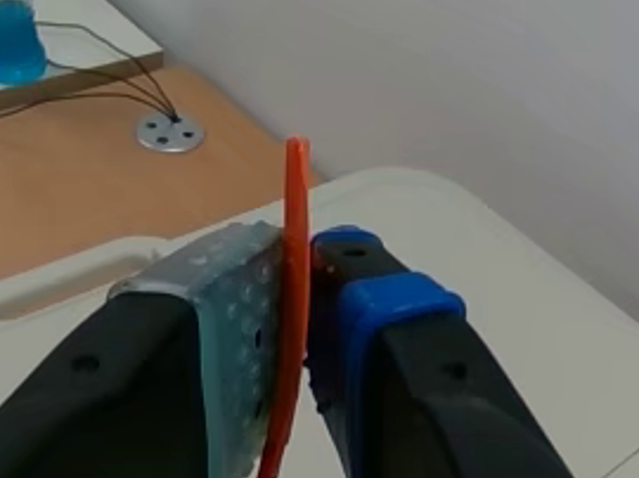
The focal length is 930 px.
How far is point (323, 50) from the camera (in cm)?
93.5
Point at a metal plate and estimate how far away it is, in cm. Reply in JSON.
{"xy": [162, 133], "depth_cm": 101.4}
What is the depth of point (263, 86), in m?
1.030
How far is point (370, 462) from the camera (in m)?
0.104
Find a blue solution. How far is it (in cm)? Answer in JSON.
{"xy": [13, 57], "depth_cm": 101.4}
